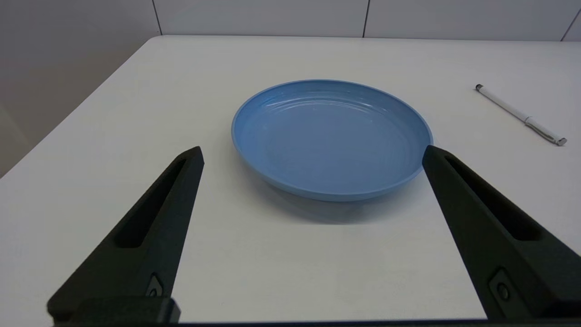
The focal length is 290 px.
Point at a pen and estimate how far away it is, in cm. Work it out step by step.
Position in the image: (519, 115)
Edge pixels: (475, 87), (563, 144)
Size in the image = sqrt((563 - 475)^2 + (144 - 87)^2) = 105 px
Physical size: about 13.8 cm
Depth = focal length * physical size / size in the image = 290 * 13.8 / 105 = 38.1 cm
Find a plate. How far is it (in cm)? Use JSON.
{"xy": [331, 136], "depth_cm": 32.3}
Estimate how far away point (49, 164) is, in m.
0.29
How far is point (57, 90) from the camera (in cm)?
65.3
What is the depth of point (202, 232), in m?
0.23
